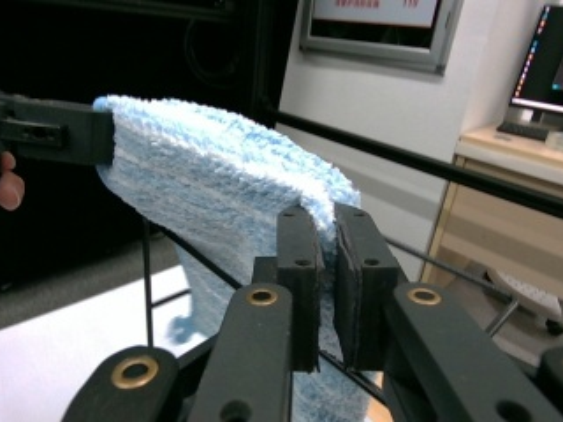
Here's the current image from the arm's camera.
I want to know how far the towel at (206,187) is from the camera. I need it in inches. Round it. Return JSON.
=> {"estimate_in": 6}
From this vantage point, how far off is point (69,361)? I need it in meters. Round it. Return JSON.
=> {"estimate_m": 0.45}
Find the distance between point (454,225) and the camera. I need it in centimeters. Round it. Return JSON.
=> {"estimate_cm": 136}
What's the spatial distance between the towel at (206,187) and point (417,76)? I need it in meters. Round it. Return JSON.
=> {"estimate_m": 1.29}
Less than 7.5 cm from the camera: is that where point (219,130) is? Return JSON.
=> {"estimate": false}
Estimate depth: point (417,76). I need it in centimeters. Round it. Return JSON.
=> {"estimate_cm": 126}
